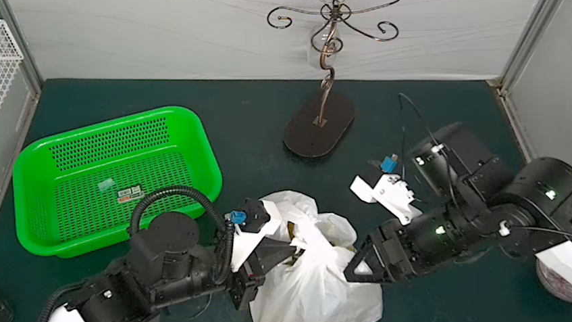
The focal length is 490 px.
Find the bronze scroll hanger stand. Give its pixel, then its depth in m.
(321, 123), 1.131 m
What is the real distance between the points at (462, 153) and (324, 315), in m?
0.313
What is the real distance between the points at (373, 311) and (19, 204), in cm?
65.8
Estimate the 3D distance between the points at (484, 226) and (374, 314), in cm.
37.9
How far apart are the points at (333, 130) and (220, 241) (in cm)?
53.6
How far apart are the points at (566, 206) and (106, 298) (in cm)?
47.0
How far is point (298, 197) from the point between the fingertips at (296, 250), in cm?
8.5
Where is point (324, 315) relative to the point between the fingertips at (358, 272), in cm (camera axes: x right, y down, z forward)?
-3.8, 7.0, 4.1
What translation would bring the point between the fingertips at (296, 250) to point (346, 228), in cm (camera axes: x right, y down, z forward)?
7.7, -2.0, 5.1
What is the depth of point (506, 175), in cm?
51.0
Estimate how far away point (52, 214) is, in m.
0.992
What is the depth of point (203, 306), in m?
0.882
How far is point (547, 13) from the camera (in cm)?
108.5
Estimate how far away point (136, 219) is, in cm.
52.4
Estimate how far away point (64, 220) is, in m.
0.991
